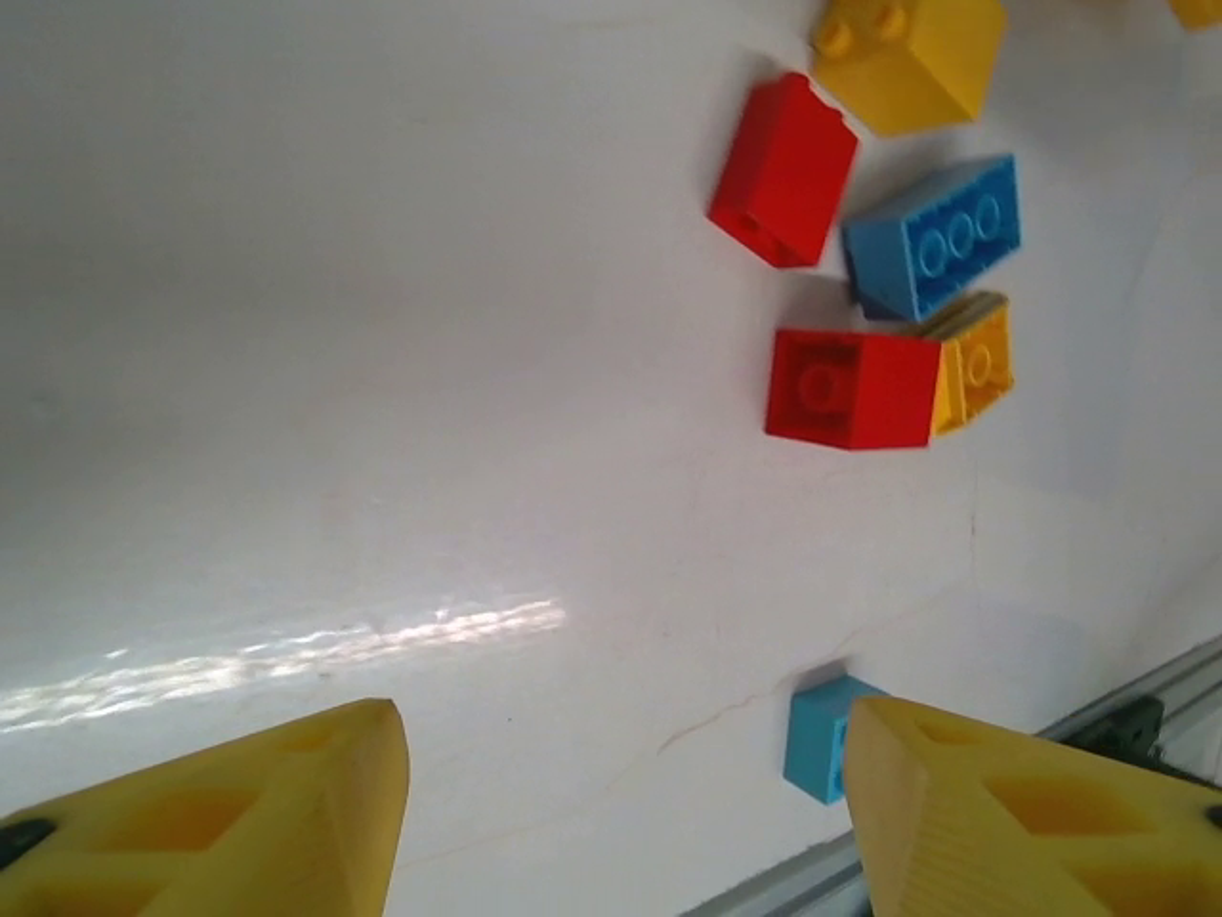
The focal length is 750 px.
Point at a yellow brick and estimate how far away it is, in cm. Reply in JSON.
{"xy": [905, 65], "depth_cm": 19.4}
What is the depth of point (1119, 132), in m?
0.331
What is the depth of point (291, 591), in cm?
14.9
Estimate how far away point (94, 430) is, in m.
0.125
